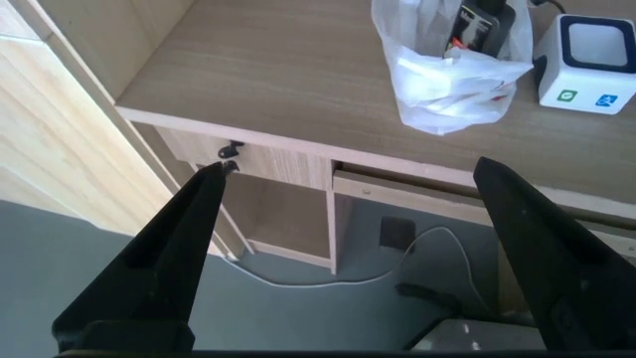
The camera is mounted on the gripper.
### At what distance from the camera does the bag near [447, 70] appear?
0.359m

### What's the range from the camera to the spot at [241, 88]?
0.485m

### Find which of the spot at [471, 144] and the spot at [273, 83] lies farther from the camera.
the spot at [273, 83]

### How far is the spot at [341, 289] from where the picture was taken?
1.047m

